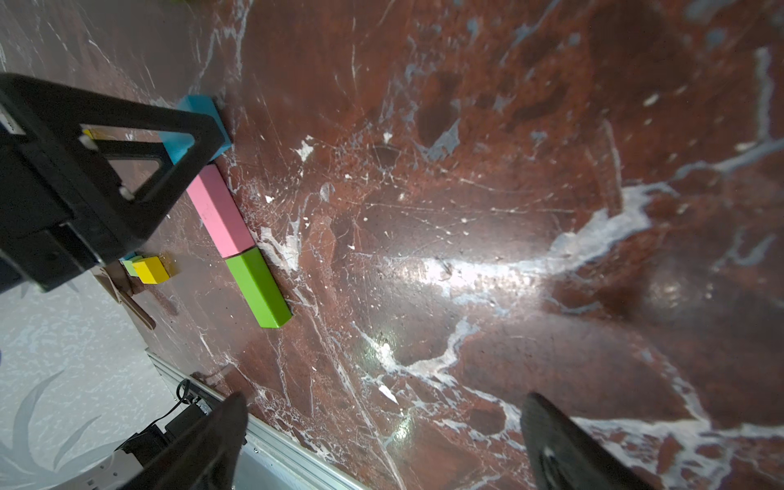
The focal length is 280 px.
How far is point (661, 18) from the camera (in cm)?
6.9
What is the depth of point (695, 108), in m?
0.072
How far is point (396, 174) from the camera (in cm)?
12.5
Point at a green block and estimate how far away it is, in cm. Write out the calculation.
Position in the image: (258, 288)
Opposite edges: (241, 254), (279, 327)
Size in pixels = sqrt((279 - 241)^2 + (327 - 254)^2) = 82 px
True size: about 6.0 cm
Distance from the camera = focal length * true size / size in pixels = 280 * 6.0 / 82 = 20.5 cm
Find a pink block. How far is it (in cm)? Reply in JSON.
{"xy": [219, 213], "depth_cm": 19.4}
